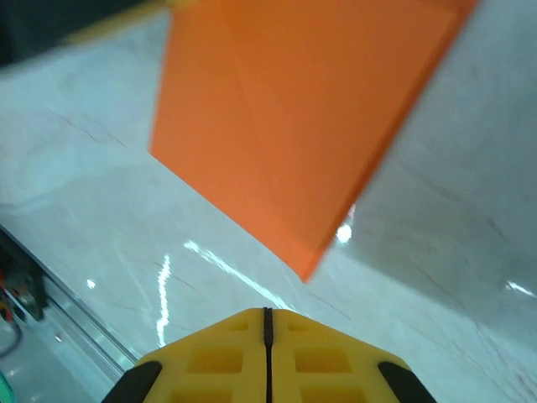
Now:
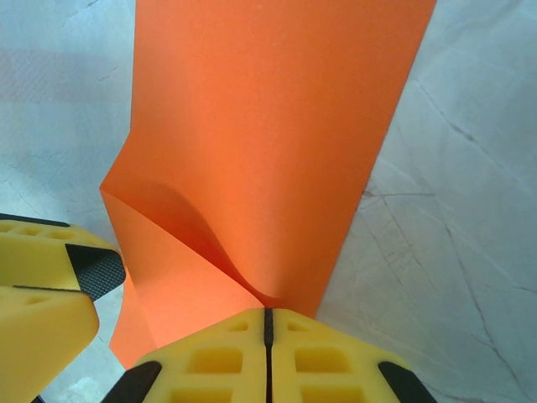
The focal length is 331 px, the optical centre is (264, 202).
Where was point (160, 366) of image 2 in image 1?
on the gripper
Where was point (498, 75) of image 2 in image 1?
out of view
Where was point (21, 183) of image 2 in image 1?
out of view
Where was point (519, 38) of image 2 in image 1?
out of view
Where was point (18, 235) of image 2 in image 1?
out of view
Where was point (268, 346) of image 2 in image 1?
on the gripper
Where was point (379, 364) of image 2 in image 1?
on the gripper
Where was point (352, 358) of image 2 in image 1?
on the gripper
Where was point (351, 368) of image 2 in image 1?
on the gripper
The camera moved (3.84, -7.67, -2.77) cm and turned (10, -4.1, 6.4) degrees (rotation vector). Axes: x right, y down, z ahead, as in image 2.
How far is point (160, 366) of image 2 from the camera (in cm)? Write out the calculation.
Match in image 1: it moves with the camera, so can't triangulate
Depth ≈ 6.2 cm
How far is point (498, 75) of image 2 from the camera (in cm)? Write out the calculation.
Match in image 1: out of view, so can't triangulate
Depth ≈ 5.9 cm
